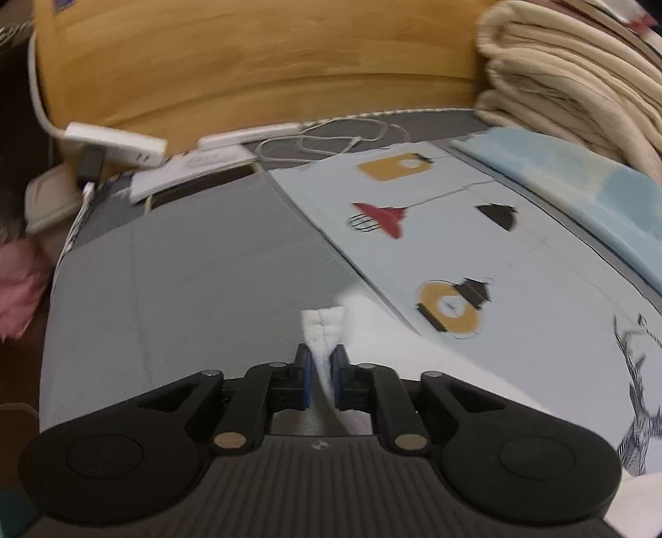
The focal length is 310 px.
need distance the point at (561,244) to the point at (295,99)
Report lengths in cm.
54
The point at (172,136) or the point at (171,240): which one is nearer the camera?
point at (171,240)
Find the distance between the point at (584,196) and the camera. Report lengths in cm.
39
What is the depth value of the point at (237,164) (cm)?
46
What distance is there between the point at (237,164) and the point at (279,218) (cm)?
18
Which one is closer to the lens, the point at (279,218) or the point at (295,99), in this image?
point at (279,218)
